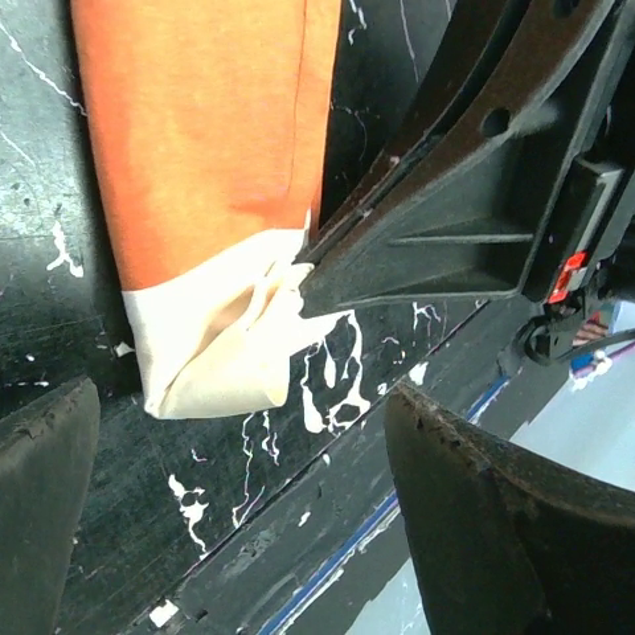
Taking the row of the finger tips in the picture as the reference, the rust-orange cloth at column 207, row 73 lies above it.
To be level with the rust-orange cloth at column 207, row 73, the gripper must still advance 68 millimeters.
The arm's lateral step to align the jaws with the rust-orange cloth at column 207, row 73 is 9 millimeters left.
